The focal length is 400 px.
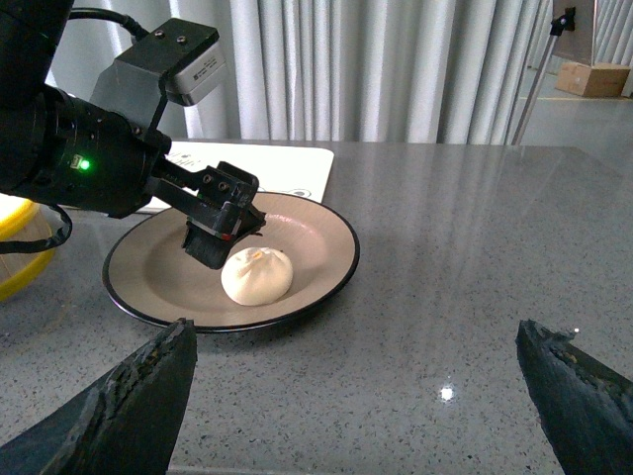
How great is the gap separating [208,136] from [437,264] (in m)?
0.556

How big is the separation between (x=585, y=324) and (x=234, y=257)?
305mm

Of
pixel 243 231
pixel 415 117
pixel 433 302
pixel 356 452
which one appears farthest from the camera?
pixel 415 117

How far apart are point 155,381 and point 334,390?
0.218 meters

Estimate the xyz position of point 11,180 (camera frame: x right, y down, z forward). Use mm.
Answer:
(-150, -30, 192)

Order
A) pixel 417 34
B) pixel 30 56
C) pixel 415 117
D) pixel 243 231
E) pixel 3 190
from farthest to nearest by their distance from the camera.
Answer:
pixel 415 117 → pixel 417 34 → pixel 243 231 → pixel 3 190 → pixel 30 56

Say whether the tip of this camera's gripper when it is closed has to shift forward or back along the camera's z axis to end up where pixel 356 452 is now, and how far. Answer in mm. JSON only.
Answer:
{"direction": "forward", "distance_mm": 137}

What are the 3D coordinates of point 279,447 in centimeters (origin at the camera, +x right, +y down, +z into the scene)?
(-2.3, 12.5, 23.9)

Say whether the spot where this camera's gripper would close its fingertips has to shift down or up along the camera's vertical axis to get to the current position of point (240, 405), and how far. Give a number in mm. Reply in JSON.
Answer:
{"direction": "down", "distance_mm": 87}

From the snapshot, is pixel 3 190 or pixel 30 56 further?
pixel 3 190

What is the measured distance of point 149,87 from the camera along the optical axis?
0.223m

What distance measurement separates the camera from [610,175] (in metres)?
0.639

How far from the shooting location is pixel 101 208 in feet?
0.768

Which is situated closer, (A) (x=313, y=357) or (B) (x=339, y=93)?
(A) (x=313, y=357)

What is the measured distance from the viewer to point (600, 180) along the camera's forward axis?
2.030 feet

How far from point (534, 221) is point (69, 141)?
1.655ft

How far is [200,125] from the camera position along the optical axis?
76.4 cm

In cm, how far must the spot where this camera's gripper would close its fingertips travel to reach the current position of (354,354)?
21.5

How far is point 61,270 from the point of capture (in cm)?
39.9

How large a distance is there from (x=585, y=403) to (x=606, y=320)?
33.5 centimetres

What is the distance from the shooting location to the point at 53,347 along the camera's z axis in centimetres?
30.8

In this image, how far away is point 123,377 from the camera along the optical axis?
0.241 feet

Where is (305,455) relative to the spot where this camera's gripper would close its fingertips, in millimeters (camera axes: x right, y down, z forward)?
(-15, 106, 135)

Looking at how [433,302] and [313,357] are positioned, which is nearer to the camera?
[313,357]

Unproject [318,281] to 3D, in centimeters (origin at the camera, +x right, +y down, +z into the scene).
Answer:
(0.2, 3.1, 31.8)

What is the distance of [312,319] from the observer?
338mm

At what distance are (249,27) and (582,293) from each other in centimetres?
63.1
